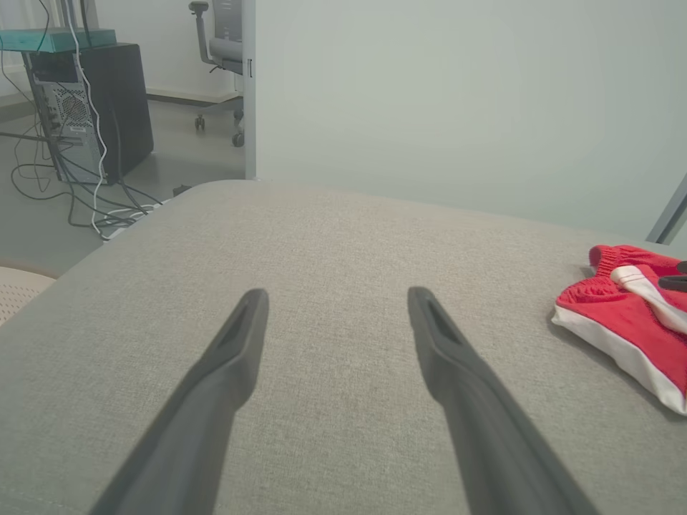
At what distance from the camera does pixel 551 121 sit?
74.1cm

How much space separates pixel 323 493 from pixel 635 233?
0.971 metres

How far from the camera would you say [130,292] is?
0.305m

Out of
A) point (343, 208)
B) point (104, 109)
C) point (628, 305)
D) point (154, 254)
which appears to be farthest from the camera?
point (104, 109)

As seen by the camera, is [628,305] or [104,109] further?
[104,109]

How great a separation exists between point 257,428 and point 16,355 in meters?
0.195

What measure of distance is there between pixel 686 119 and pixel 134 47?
6.182 feet

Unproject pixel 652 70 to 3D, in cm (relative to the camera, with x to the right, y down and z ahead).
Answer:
(59.8, -36.4, 66.5)

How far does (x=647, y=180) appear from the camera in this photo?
0.763 m

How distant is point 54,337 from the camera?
0.856 feet

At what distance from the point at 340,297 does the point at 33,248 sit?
3.843 feet

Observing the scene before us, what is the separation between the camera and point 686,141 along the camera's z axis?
0.713 meters

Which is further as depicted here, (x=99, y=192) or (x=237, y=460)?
(x=99, y=192)

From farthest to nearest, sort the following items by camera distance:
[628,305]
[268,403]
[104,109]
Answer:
[104,109] > [628,305] > [268,403]

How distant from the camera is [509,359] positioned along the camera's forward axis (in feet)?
0.886

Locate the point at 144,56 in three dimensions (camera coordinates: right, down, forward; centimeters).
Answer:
(-155.0, -156.3, 273.5)

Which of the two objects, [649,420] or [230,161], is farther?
[230,161]

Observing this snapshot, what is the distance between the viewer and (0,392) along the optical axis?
8.76 inches

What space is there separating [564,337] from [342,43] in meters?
0.701

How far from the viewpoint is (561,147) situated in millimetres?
763

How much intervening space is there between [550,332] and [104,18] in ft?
11.921

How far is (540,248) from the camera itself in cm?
43.3

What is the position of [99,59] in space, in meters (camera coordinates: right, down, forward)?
(-0.871, -0.709, 1.246)
